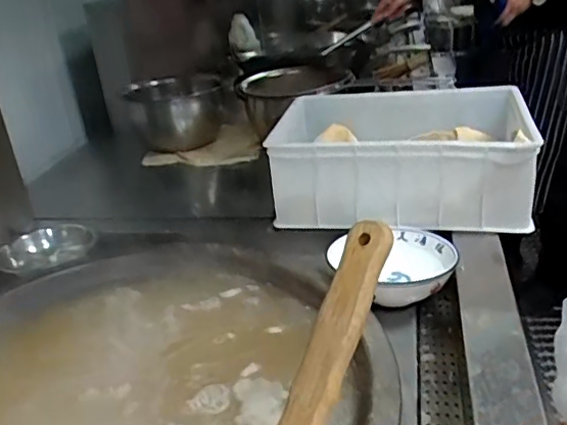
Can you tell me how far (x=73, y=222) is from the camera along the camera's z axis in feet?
3.918

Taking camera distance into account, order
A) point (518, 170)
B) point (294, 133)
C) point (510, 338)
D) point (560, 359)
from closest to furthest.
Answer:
point (560, 359) < point (510, 338) < point (518, 170) < point (294, 133)

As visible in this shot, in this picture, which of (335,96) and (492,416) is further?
(335,96)

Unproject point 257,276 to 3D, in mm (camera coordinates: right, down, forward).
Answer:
(-44, 110, 1014)

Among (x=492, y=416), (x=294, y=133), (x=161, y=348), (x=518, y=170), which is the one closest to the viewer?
(x=492, y=416)

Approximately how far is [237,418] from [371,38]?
220.8cm

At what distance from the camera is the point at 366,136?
1.285 meters

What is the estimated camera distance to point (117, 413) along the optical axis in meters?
0.775

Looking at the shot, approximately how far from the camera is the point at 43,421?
78.2 centimetres

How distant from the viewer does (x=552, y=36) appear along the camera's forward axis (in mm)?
1838

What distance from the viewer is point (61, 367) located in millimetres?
852

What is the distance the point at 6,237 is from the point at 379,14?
1.543 meters

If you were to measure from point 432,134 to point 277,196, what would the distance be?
411 millimetres

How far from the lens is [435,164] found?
1.004 metres

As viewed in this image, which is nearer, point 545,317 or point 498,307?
point 498,307

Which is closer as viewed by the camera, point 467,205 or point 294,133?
point 467,205

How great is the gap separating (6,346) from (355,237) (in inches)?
25.11

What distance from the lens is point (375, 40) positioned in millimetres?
2671

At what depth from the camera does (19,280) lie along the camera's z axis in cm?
109.6

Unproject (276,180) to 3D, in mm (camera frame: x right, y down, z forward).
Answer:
(-13, -58, 1063)

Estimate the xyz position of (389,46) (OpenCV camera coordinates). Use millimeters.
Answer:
(505, -790, 2798)

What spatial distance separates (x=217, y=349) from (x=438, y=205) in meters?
0.454

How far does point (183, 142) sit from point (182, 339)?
0.834 m
